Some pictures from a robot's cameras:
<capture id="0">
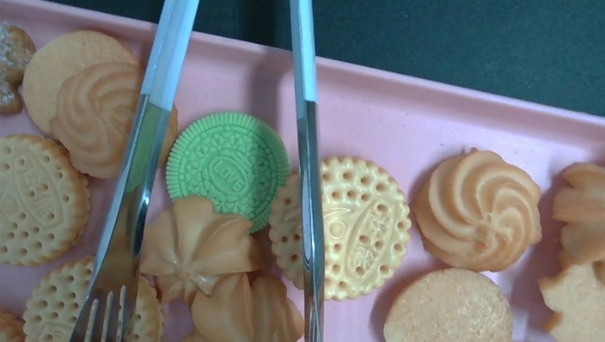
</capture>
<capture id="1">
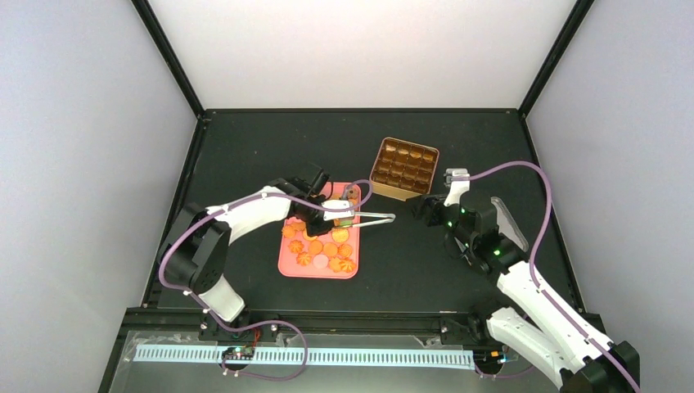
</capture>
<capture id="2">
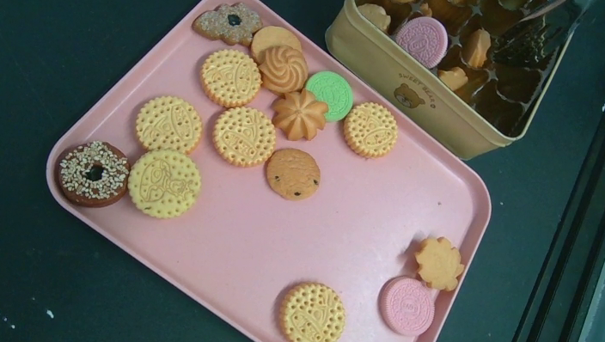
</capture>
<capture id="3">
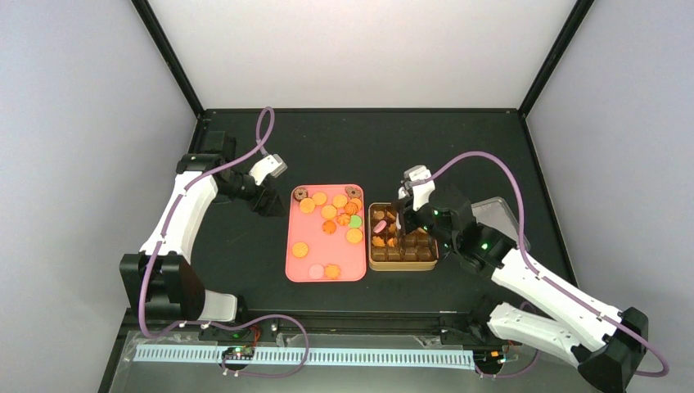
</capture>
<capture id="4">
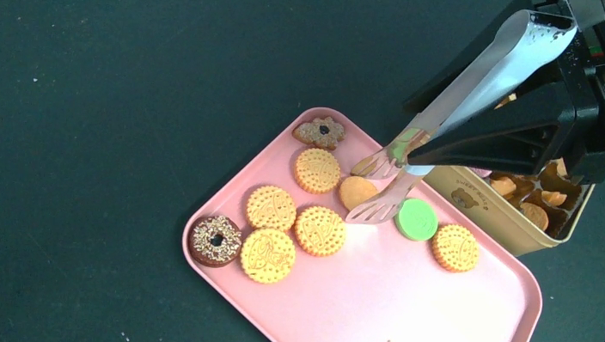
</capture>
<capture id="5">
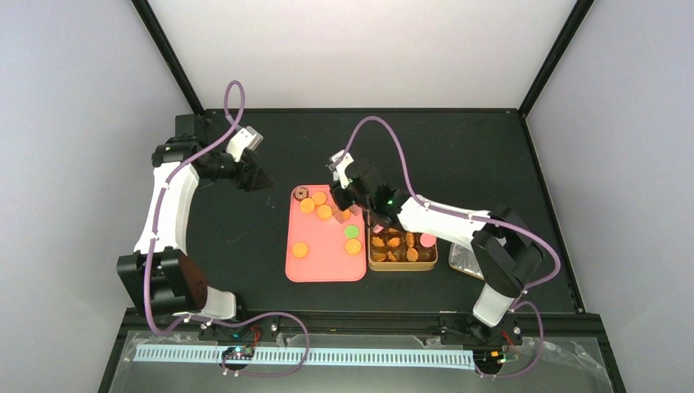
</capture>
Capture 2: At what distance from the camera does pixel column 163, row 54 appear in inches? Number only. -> 11.3
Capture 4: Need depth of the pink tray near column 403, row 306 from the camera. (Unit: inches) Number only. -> 13.5
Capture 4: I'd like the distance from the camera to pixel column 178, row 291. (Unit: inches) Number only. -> 12.0
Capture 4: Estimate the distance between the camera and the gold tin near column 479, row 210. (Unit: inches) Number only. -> 15.1
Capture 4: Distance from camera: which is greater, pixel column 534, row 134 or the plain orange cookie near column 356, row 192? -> plain orange cookie near column 356, row 192
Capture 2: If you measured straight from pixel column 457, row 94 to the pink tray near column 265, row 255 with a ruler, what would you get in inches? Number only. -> 8.4
